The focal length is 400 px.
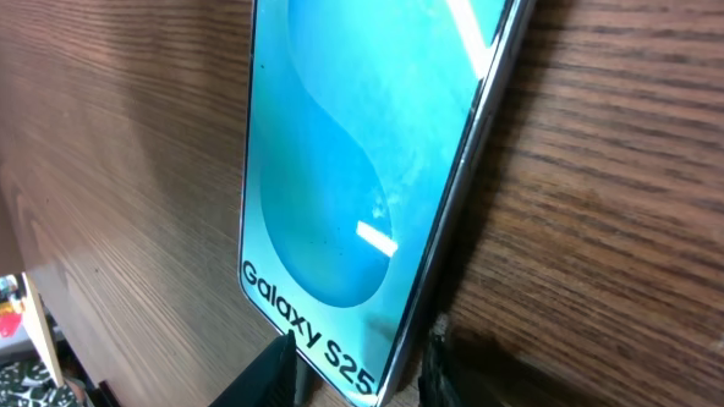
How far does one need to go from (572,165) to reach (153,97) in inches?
6.61

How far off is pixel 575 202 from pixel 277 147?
0.070m

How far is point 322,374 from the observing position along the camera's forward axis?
0.116 metres

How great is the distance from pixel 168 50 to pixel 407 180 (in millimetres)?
124

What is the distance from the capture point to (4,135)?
45.5 cm

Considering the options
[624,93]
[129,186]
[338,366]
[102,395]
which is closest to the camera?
[624,93]

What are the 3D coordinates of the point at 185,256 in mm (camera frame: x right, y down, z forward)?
(-86, 25, 191)

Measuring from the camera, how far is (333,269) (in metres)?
0.101

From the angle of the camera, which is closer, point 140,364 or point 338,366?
point 338,366

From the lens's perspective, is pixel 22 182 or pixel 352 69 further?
pixel 22 182

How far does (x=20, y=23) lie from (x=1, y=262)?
0.539 metres

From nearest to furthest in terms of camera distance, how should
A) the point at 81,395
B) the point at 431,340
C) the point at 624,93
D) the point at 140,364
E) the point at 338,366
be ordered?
the point at 624,93
the point at 431,340
the point at 338,366
the point at 140,364
the point at 81,395

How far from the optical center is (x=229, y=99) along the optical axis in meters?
0.133

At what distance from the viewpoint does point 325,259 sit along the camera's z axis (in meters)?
0.102

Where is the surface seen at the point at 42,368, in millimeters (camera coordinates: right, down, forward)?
(-1515, 782, 1840)

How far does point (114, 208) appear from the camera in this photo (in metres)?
0.246

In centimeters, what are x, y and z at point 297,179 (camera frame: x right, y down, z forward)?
(-1.6, -0.6, 10.1)

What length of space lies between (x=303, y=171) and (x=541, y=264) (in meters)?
0.057

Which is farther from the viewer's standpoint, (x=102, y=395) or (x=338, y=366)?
(x=102, y=395)

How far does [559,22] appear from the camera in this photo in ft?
0.213

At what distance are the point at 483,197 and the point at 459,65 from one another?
0.028 meters

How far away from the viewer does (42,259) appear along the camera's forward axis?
50.2 cm

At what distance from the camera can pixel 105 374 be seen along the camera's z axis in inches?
16.24
